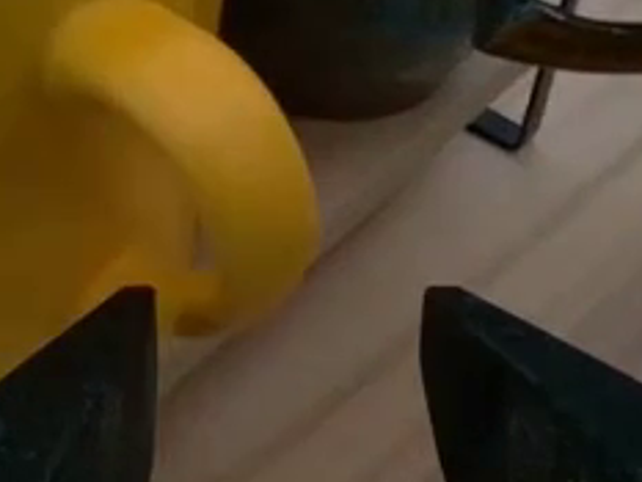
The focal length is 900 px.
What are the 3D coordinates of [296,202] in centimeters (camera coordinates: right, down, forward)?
(-0.3, -0.4, 10.2)

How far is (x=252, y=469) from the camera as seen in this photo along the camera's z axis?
199 mm

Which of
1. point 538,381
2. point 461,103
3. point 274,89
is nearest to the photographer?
point 538,381

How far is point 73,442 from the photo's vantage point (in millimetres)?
67

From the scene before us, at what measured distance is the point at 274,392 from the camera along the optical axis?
0.695 feet

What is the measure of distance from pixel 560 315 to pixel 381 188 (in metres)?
0.062

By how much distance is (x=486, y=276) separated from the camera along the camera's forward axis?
0.238 metres

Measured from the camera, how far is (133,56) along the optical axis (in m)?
0.096

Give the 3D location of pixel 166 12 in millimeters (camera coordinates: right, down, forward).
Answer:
(-18, -27, 101)

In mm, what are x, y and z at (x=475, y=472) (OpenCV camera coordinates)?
(15, 23, 94)

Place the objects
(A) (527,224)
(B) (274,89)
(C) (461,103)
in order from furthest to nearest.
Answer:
(A) (527,224) > (C) (461,103) > (B) (274,89)

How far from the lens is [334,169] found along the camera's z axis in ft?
0.647

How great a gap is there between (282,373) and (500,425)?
0.431 ft

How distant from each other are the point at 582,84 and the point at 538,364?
0.222 meters

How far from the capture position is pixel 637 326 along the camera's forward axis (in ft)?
0.762

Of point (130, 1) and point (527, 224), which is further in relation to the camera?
point (527, 224)

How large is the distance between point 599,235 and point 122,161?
0.554 ft

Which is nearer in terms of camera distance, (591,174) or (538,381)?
(538,381)

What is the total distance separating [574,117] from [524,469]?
214 mm

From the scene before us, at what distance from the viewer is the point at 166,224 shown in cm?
12.1

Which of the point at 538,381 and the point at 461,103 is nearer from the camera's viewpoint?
the point at 538,381

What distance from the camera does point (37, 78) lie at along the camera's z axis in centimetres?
10.0
